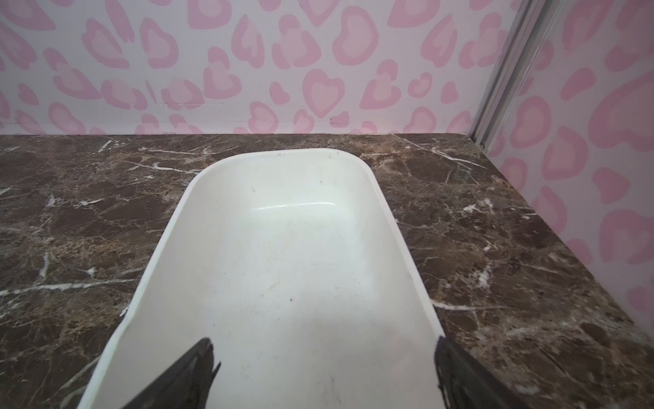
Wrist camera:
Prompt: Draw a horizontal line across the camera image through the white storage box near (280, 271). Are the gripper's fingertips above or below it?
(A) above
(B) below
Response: (B) below

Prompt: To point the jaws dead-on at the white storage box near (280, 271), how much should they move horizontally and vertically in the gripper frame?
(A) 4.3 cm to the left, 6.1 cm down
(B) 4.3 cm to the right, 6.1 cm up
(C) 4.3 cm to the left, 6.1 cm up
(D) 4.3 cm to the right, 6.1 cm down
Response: (A) 4.3 cm to the left, 6.1 cm down

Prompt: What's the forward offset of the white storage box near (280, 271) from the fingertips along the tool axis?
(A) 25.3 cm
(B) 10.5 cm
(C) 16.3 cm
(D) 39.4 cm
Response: (B) 10.5 cm

